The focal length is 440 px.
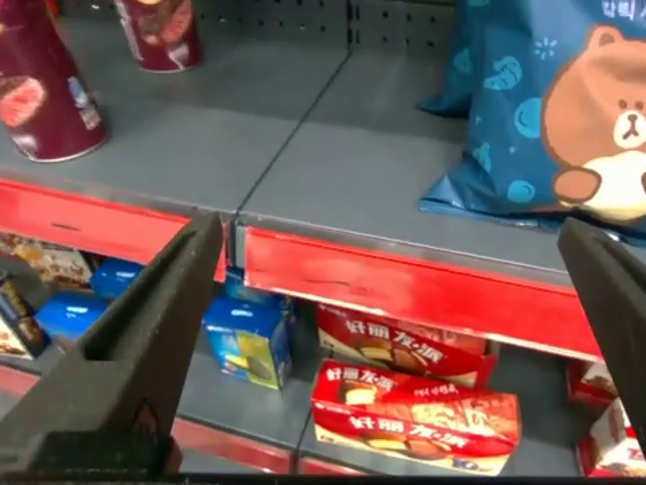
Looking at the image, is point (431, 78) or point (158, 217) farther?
point (431, 78)

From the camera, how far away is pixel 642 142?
0.23 m

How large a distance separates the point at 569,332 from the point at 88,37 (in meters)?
0.58

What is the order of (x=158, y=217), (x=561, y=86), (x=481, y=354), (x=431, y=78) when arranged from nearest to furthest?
(x=561, y=86) < (x=158, y=217) < (x=431, y=78) < (x=481, y=354)

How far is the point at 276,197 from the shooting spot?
0.31 meters

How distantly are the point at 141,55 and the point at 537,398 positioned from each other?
2.126ft

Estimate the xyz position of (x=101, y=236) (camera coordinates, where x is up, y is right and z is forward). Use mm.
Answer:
(4, -156, 330)

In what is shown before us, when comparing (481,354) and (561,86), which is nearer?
(561,86)

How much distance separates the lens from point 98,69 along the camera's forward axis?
469 mm

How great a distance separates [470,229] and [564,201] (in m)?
0.06

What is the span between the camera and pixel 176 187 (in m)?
0.32

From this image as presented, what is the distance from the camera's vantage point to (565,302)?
0.793 ft

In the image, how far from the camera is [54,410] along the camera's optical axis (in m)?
0.07

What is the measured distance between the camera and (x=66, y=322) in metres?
0.63

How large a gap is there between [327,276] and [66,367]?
0.680 feet

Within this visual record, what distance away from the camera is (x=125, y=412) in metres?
0.07

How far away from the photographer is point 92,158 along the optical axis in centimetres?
35.4

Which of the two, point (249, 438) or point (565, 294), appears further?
point (249, 438)

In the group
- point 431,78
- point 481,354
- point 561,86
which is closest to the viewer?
point 561,86

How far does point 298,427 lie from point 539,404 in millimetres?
342

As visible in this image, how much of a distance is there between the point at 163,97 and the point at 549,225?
35.0cm

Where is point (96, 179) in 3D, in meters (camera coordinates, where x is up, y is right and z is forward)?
(0.045, -0.162, 0.333)

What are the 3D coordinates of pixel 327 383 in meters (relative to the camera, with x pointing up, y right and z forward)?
(-0.171, 0.006, 0.542)
